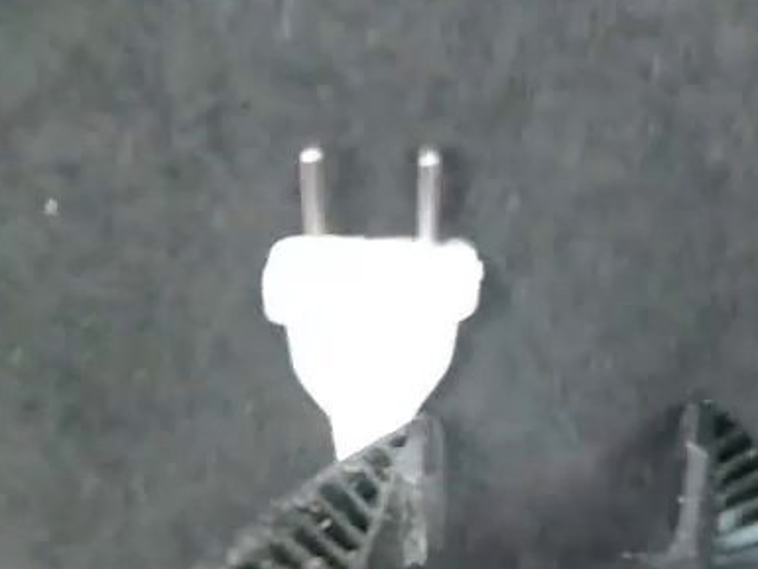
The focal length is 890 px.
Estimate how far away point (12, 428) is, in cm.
11.6
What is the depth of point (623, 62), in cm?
10.2
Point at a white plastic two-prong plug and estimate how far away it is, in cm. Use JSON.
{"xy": [369, 308], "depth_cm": 11.0}
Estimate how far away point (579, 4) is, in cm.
9.9
